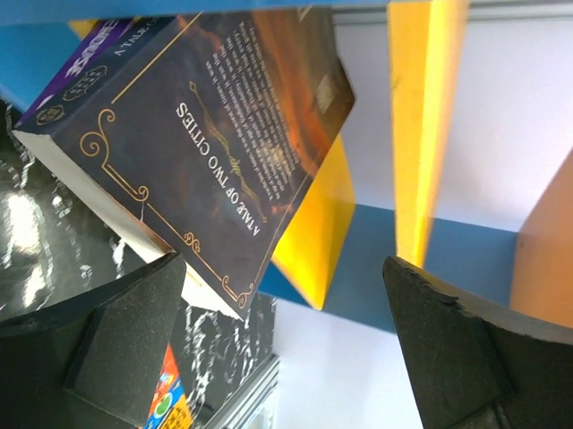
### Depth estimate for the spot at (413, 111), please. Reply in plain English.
The camera is 122 mm from the spot at (413, 111).

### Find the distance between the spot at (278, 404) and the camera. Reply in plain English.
Looks like 870 mm.

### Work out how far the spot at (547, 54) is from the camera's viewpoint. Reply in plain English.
I'd estimate 495 mm.

